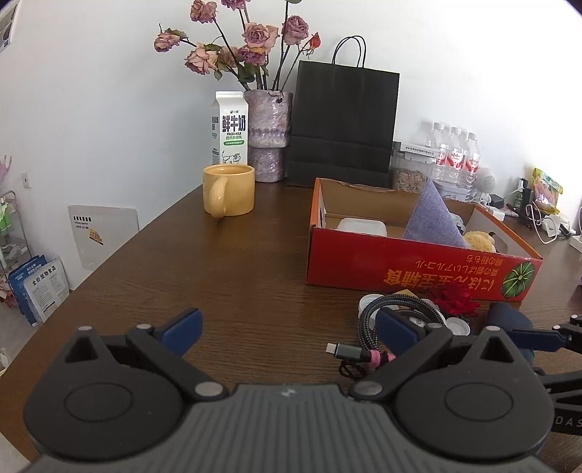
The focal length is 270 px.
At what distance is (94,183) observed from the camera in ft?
2.781

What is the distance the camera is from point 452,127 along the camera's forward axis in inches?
25.30

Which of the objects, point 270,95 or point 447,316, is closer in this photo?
point 447,316

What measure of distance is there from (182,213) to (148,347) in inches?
16.94

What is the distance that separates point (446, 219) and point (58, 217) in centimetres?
144.5

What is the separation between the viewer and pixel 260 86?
578mm

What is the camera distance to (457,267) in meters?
0.264

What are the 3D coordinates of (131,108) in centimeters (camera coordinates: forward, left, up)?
(71.9, 52.9, 44.9)

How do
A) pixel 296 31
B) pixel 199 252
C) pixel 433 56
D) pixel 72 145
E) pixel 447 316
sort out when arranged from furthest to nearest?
pixel 72 145 → pixel 433 56 → pixel 296 31 → pixel 199 252 → pixel 447 316

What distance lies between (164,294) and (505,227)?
501 mm

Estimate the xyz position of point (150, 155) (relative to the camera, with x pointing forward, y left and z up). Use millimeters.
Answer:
(788, 464, 291)

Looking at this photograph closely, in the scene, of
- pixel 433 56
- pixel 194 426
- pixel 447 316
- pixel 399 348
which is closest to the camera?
pixel 194 426

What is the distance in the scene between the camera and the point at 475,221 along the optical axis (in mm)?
434

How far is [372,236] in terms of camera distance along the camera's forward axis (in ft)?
0.860

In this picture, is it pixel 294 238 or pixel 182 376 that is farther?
pixel 294 238

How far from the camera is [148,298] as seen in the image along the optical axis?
259 mm

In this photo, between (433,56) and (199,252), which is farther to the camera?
(433,56)

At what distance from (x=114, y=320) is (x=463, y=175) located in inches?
34.49

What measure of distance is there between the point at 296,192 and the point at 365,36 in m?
0.506

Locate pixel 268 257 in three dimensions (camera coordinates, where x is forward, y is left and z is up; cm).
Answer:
(35.4, 2.7, -1.9)

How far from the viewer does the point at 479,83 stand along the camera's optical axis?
0.580m

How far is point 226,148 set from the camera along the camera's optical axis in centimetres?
59.2

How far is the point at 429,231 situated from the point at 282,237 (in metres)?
0.213
